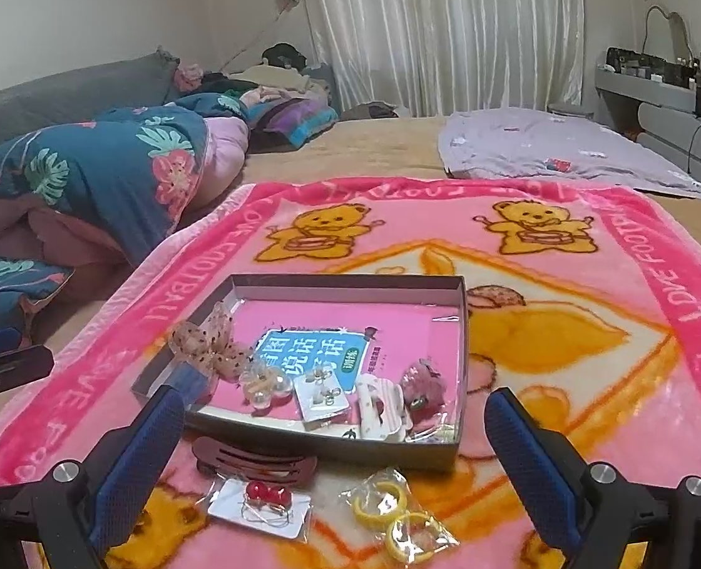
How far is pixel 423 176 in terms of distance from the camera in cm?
88.2

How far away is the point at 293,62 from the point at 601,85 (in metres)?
2.307

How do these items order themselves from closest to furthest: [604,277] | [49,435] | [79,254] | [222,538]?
[222,538]
[49,435]
[604,277]
[79,254]

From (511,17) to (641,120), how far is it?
1.137 m

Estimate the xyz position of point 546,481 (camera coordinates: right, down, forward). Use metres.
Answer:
(0.046, 0.046, 0.073)

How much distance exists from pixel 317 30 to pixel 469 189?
240.3cm

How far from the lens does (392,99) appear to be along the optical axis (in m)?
2.585

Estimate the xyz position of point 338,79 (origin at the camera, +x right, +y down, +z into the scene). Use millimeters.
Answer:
(-77, -1503, 2533)

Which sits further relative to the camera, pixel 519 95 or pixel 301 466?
pixel 519 95

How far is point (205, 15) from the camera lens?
222.5cm

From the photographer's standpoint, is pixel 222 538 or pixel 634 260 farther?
pixel 634 260

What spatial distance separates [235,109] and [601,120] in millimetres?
2677

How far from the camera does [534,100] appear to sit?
2.361 metres

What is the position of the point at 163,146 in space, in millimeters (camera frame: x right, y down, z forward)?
(-363, -272, 650)

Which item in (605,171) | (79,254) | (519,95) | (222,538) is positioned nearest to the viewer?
(222,538)

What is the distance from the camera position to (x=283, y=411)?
0.335 metres

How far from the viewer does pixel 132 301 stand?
0.555 meters

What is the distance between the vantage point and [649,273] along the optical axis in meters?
0.421

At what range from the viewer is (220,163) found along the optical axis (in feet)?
2.942

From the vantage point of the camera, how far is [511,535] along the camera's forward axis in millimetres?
204

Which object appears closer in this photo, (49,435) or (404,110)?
(49,435)

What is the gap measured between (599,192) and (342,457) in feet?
2.418

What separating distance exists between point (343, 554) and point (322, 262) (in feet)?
1.370
